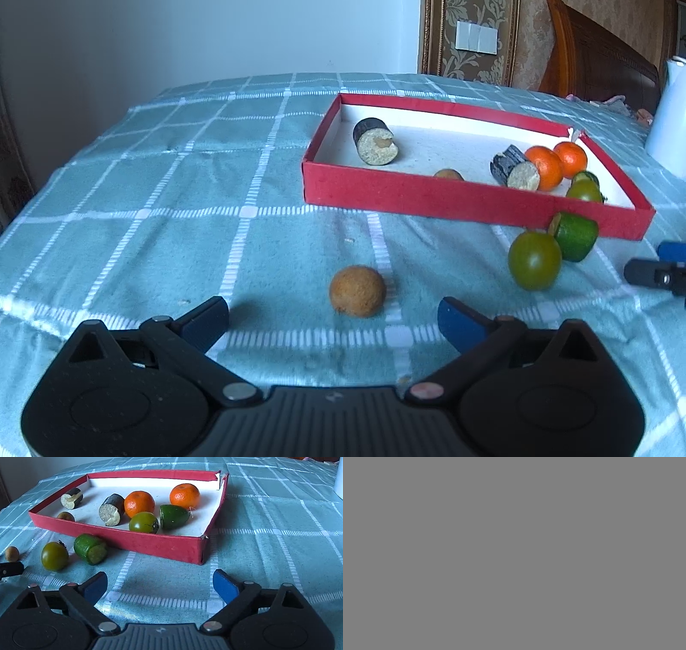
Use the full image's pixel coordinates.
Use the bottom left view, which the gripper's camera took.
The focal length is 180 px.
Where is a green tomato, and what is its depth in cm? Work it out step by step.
Position in the image: (144, 522)
Edge pixels: (130, 521), (158, 524)
Apparent span = sqrt((158 - 130)**2 + (524 - 521)**2) = 28 px
Actual span ~ 3.3 cm
Depth = focal length * actual span / apparent span = 180 * 3.3 / 28 = 21.2 cm
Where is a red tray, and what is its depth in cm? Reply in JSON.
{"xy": [162, 545], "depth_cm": 17.5}
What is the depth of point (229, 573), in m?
0.162
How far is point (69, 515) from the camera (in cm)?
25.2
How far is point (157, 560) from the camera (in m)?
0.192
